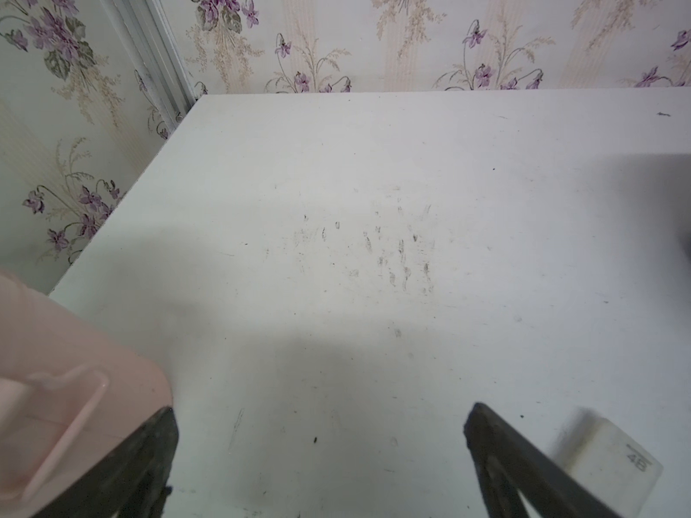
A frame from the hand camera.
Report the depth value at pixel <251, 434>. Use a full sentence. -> The camera's distance to pixel <251, 434> comes out to 16 centimetres.
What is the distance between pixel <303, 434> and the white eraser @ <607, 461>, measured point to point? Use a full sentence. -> The distance separating pixel <303, 434> and the white eraser @ <607, 461> is roughly 15 centimetres.
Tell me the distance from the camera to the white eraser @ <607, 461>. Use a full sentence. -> The depth of the white eraser @ <607, 461> is 15 centimetres.
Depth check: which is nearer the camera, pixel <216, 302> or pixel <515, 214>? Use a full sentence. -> Weighing pixel <216, 302> against pixel <515, 214> for camera distance, the nearer is pixel <216, 302>.
